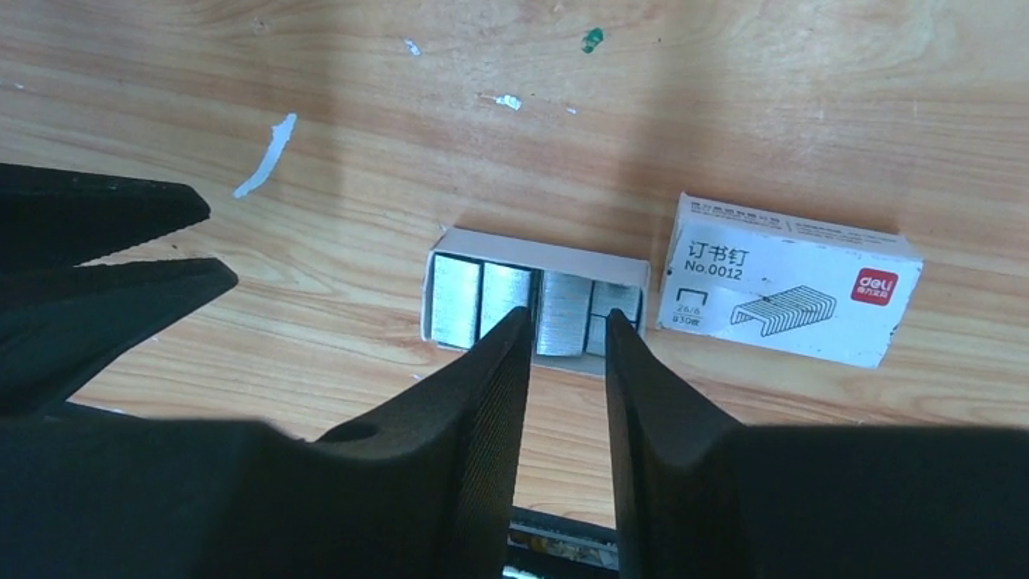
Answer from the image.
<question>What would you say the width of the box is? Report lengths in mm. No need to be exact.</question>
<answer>about 32 mm</answer>
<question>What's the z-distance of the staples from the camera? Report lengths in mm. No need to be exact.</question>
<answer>about 155 mm</answer>
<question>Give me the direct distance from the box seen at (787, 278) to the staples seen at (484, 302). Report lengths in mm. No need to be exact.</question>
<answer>about 75 mm</answer>
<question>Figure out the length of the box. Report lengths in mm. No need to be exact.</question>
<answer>about 55 mm</answer>
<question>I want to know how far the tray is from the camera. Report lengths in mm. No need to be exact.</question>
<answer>about 160 mm</answer>
